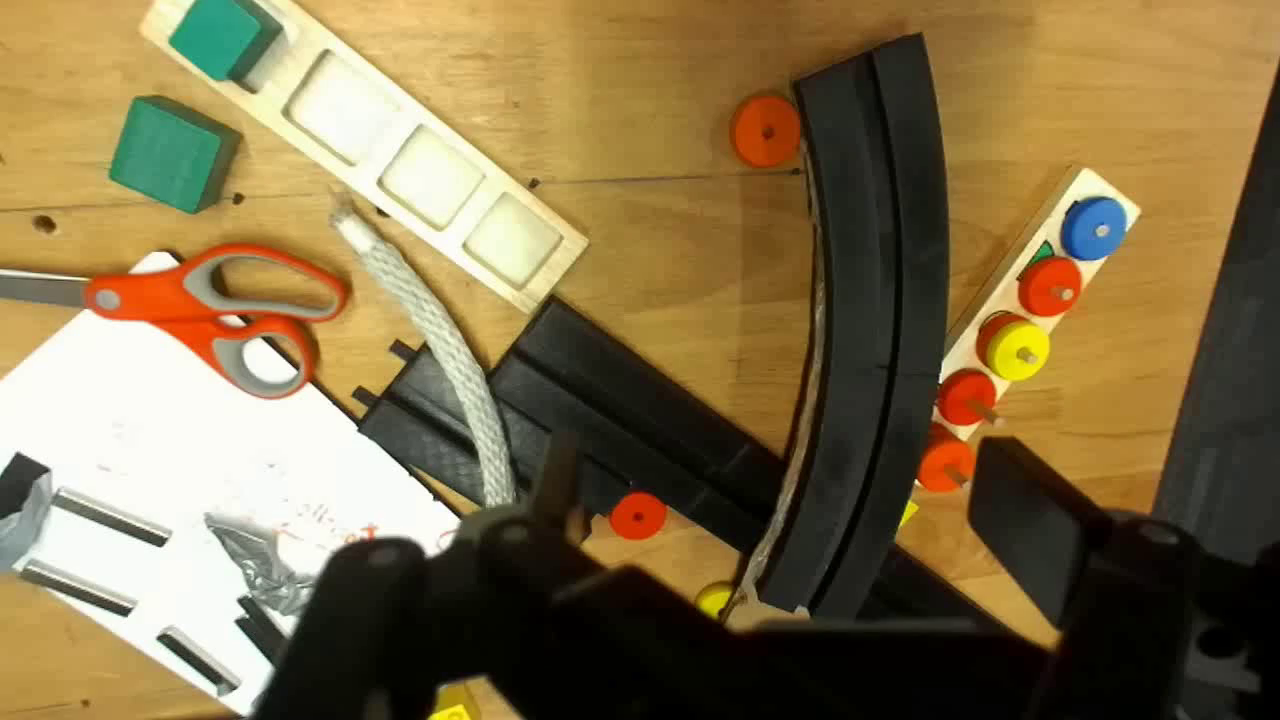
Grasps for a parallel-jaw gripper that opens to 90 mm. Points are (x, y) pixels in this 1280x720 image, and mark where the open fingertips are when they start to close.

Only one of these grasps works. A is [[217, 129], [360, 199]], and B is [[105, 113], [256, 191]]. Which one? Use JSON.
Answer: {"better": "B", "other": "finger_hits_object"}

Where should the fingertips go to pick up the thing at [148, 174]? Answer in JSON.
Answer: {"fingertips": [[114, 122], [249, 184]]}

